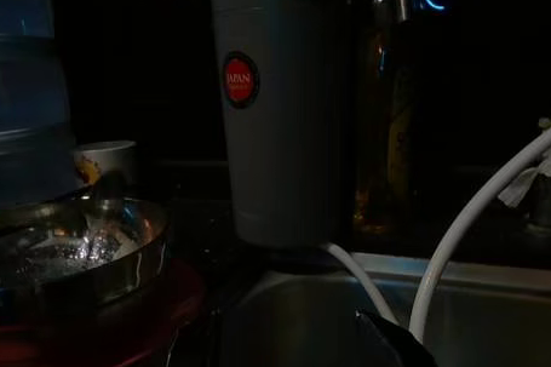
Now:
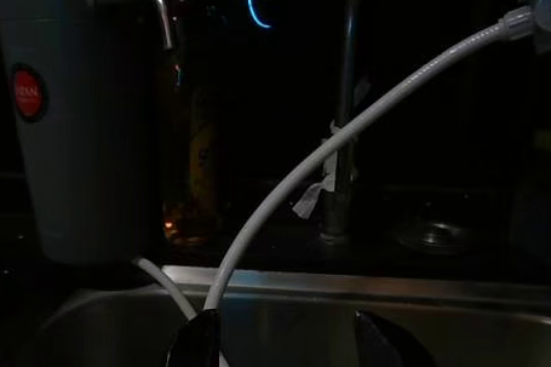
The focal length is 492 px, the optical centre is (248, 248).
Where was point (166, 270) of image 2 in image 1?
[356, 257]
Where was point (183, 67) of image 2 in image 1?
[387, 48]
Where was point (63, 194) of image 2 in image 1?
[264, 178]
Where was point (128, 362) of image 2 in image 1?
[313, 347]
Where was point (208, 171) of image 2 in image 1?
[405, 156]
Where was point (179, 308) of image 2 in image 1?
[369, 296]
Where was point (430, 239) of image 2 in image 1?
out of view
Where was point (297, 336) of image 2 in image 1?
[499, 334]
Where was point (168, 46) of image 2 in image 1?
[402, 18]
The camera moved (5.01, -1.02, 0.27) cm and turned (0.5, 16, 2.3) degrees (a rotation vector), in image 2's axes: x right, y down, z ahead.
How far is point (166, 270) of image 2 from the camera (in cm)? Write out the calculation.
In image 1: (356, 257)
Lens distortion: small
Corrected for the turn = (356, 257) rotated by (-0.5, -16, -2.3) degrees = (217, 260)
Shift in x = 217 - 166 = 51 px
Pixels from centre = 217 - 248 = -31 px
Depth = (focal length × move right - pixels from centre × move ahead) / shift = (492 × 5.01 - (-31) × 0.27) / 51 = (2464.92 - (-8.37)) / 51 = 2473.29 / 51 = 48.5 cm
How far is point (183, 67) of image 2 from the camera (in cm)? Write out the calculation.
In image 1: (387, 48)
Lens distortion: small
Corrected for the turn = (387, 48) rotated by (-0.5, -16, -2.3) degrees = (238, 57)
Shift in x = 238 - 183 = 55 px
Pixels from centre = 238 - 248 = -10 px
Depth = (focal length × move right - pixels from centre × move ahead) / shift = (492 × 5.01 - (-10) × 0.27) / 55 = (2464.92 - (-2.7)) / 55 = 2467.62 / 55 = 44.9 cm
